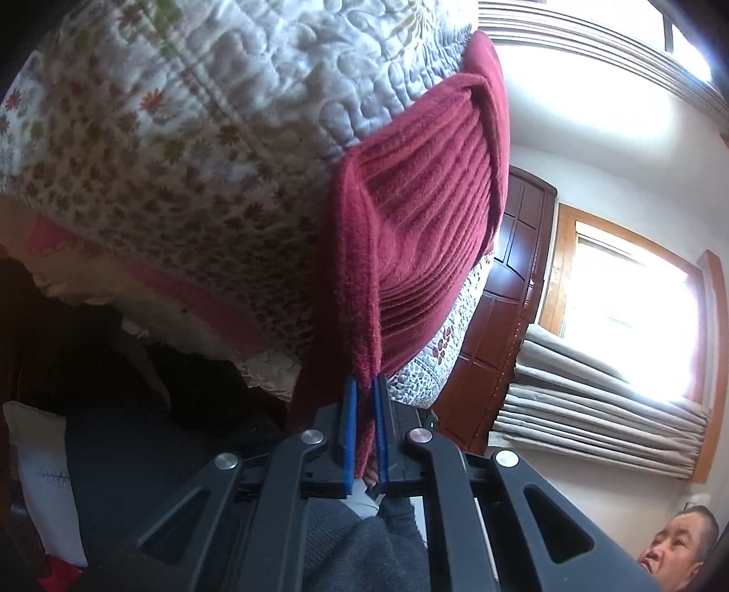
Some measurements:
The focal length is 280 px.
1. Is the dark wood door seen at (x=506, y=292) nearer the camera than the spot at (x=547, y=375), or is it the reverse? Reply in plain English.
Should be the spot at (x=547, y=375).
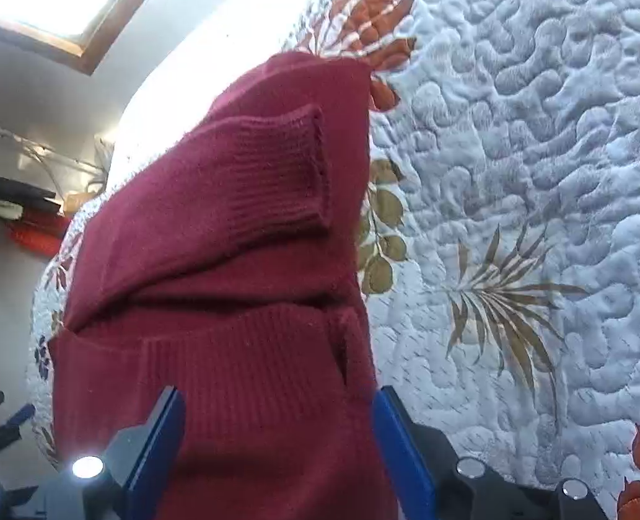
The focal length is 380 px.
2. Is the bed seen at (x=587, y=205) nearer the camera than the spot at (x=56, y=132), or is it the reverse? Reply in plain English.
Should be the bed seen at (x=587, y=205).
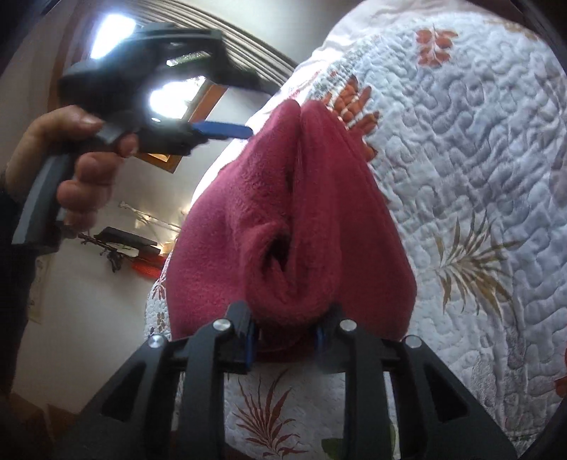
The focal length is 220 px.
3. Is the spot at (x=330, y=389) nearer the camera than the spot at (x=150, y=175), or is it the reverse? Reply in plain English.
Should be the spot at (x=330, y=389).
